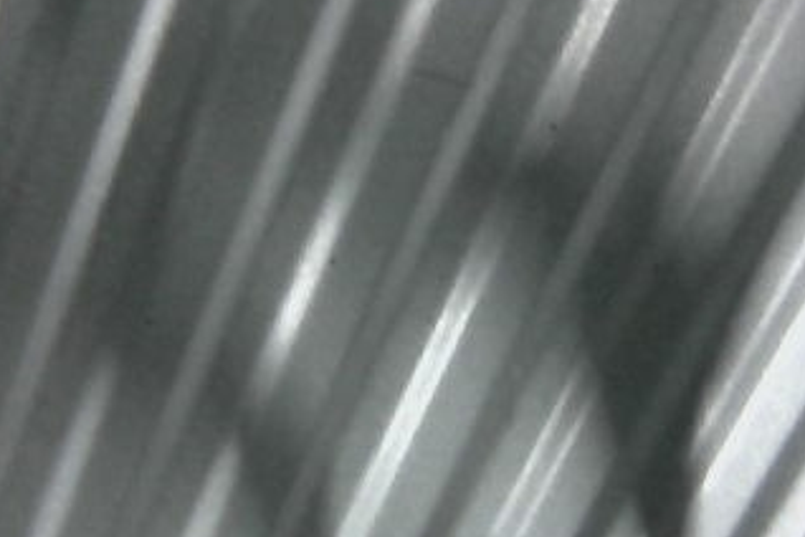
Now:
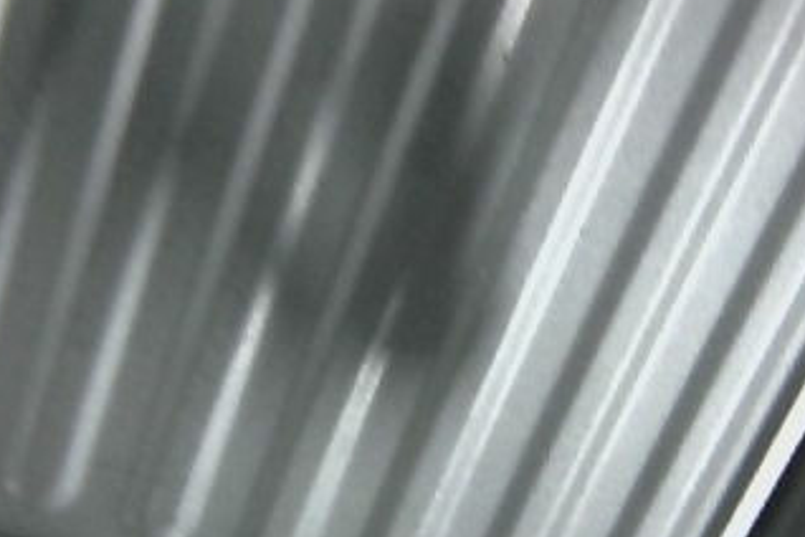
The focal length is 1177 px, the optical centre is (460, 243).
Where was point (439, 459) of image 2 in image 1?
out of view
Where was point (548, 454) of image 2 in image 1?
out of view
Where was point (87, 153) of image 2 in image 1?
[64, 218]
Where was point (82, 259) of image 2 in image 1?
[52, 338]
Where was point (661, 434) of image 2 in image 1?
out of view
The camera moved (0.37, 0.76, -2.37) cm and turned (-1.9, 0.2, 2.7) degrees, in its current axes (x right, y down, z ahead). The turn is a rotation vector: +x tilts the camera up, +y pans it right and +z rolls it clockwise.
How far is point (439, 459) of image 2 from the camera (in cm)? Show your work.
Same point in image 1: out of view, so can't triangulate
Depth: about 19.8 cm
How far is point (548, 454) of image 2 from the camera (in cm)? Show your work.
Same point in image 1: out of view, so can't triangulate
Depth: about 19.9 cm
